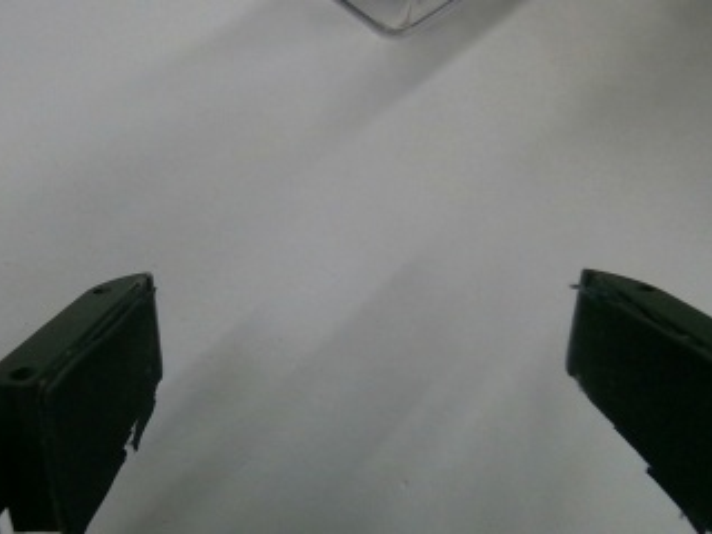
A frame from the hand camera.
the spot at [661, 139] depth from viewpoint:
18.4 centimeters.
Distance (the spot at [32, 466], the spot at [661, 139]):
21.0 centimeters.
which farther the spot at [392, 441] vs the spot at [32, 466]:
The spot at [392, 441].
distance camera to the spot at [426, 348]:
13.4 centimeters.
